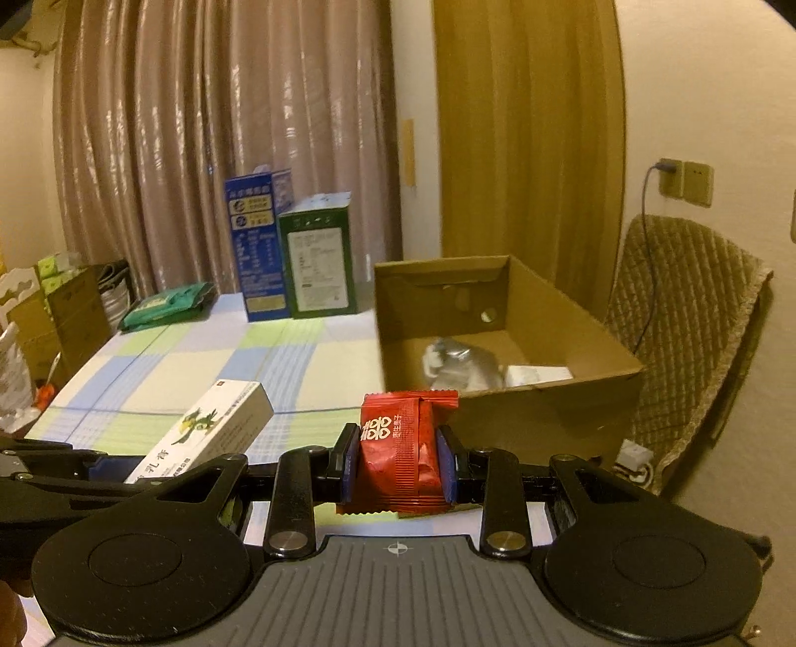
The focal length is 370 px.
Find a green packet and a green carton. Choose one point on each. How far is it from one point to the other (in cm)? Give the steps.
Green packet: at (180, 304), depth ≈ 68.7 cm
Green carton: at (313, 232), depth ≈ 61.1 cm
Difference across the image ≈ 32.8 cm
Depth difference = 68.7 − 61.1 = 7.6 cm
Total distance = √(difference across the image² + depth difference²) = √(32.8² + 7.6²) = 33.7 cm
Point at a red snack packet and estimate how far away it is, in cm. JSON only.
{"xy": [399, 466], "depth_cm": 12.4}
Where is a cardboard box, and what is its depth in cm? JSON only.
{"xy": [490, 302], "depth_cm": 56.9}
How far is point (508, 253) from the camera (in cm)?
84.5
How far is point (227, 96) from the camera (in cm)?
122.9
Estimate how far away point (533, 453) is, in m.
0.277
